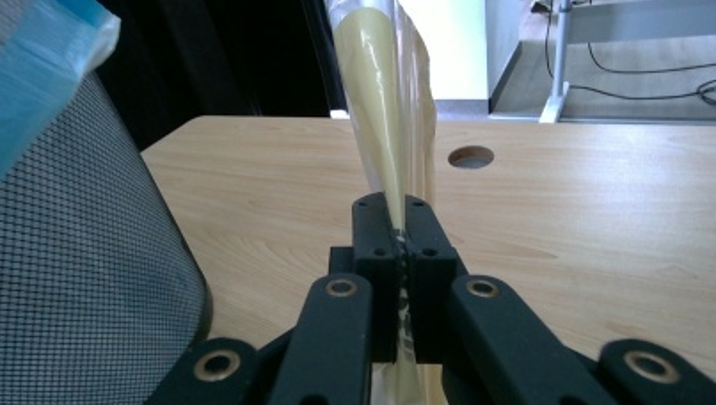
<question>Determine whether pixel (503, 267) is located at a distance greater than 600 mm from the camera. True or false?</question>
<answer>false</answer>
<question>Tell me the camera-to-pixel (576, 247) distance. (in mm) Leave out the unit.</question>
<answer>294</answer>
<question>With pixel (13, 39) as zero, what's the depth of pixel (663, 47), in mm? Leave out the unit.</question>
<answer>1727</answer>
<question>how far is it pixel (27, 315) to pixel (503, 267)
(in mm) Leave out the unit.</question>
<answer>294</answer>
